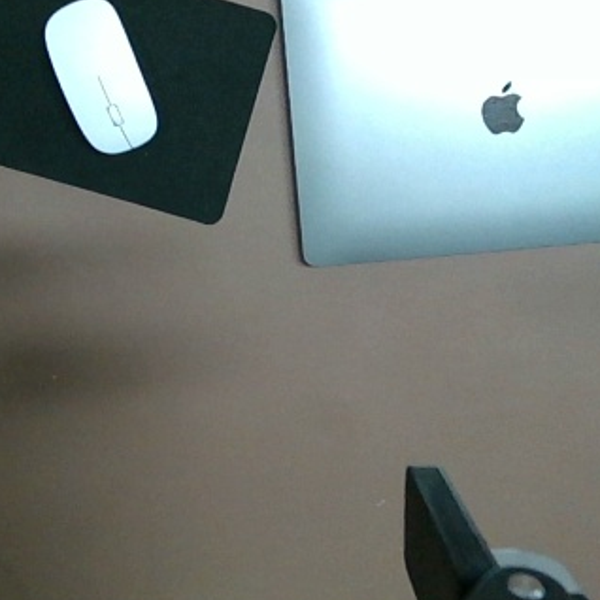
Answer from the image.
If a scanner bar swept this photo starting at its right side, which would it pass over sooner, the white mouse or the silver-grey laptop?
the silver-grey laptop
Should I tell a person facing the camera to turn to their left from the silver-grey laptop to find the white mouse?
no
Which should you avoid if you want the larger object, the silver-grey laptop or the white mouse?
the white mouse
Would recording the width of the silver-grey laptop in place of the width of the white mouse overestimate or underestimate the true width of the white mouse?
overestimate
